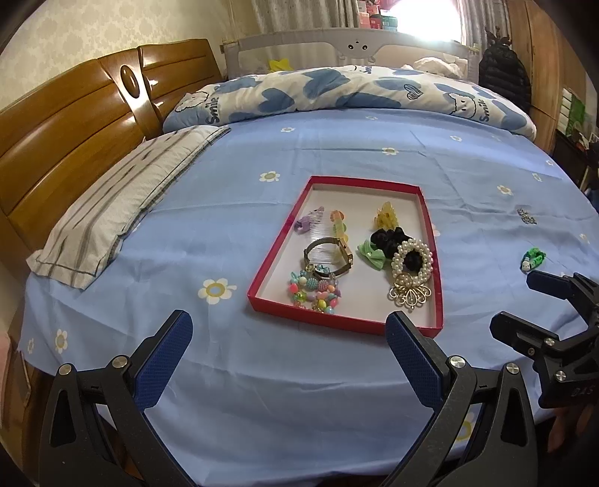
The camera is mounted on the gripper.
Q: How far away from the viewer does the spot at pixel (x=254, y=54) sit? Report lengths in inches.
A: Roughly 49.6 inches.
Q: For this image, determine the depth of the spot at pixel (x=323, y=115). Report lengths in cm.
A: Roughly 78.2 centimeters.
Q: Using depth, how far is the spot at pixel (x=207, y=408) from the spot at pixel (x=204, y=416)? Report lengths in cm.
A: Roughly 1.1 centimeters.
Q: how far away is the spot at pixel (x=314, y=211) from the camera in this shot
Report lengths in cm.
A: Roughly 36.7 centimeters.
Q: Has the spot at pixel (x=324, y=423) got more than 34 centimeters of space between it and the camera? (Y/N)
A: N.
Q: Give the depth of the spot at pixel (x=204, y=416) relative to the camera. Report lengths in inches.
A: Roughly 7.1 inches.
